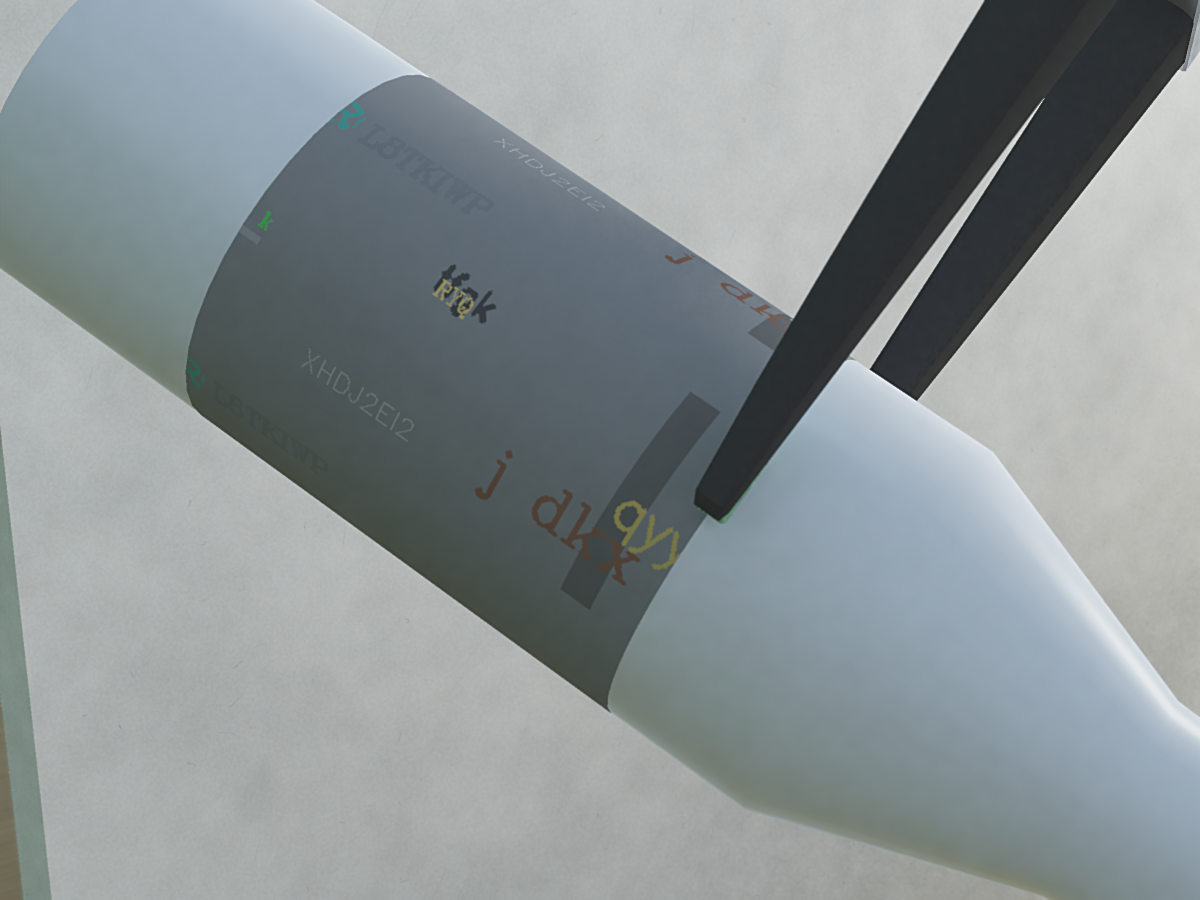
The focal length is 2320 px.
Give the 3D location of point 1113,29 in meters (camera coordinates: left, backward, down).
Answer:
(-0.080, -0.359, -0.065)

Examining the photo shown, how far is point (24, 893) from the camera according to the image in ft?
2.045

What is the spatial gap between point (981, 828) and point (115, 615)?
350mm

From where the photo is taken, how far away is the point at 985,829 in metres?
0.299

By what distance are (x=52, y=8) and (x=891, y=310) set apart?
0.995ft

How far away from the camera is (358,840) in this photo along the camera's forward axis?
0.664 meters

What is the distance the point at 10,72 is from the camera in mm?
557

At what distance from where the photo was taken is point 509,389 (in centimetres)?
30.3

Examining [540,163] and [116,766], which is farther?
[116,766]

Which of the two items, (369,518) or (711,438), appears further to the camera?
(369,518)

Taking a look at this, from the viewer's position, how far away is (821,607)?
0.293m

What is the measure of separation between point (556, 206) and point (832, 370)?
51mm

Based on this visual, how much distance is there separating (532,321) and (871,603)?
5.8cm

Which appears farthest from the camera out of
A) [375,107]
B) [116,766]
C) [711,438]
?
[116,766]

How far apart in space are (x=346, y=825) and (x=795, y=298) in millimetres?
214

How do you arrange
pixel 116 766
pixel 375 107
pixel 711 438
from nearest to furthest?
pixel 711 438
pixel 375 107
pixel 116 766

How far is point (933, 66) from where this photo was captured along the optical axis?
2.434 ft

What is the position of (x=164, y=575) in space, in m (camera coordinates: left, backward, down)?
(0.114, -0.609, 0.033)

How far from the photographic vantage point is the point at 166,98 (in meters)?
0.318

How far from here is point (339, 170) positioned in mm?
314

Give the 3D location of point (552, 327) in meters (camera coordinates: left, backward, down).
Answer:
(0.006, -0.305, -0.016)
